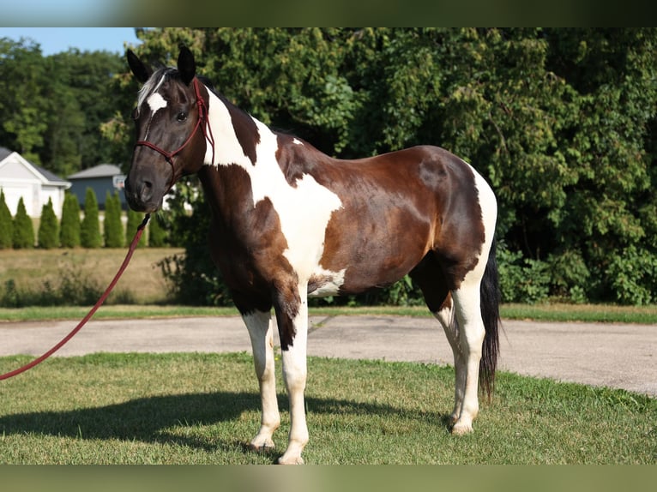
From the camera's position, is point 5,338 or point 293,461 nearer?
point 293,461

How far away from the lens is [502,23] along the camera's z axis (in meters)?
2.47

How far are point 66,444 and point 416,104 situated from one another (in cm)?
942

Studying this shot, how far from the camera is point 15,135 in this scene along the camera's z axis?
147 feet

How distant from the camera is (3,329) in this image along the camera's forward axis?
1101 cm

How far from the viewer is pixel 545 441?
4.76m

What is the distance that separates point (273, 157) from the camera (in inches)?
173

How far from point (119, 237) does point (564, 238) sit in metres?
21.5

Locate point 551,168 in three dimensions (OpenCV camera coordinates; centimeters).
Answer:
(401, -139, 1207)

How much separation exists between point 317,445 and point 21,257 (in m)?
23.0

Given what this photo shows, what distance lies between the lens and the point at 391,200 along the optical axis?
4.79 meters

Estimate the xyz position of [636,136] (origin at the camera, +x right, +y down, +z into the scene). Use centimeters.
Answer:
(589, -209, 1284)

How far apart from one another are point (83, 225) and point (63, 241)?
40.6 inches

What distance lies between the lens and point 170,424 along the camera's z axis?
5.44 m

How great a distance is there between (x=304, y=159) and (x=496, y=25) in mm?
2112

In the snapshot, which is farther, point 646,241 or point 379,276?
point 646,241

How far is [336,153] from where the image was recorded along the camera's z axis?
527 inches

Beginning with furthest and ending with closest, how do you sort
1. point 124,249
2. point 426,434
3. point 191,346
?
point 124,249 > point 191,346 > point 426,434

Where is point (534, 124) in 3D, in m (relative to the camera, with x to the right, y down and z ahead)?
(3.72, -2.19, 12.12)

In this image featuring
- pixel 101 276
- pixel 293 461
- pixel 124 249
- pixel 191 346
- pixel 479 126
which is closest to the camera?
pixel 293 461

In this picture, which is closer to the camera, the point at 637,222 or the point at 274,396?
the point at 274,396

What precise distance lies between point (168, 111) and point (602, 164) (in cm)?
1060

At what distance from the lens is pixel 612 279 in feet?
43.0
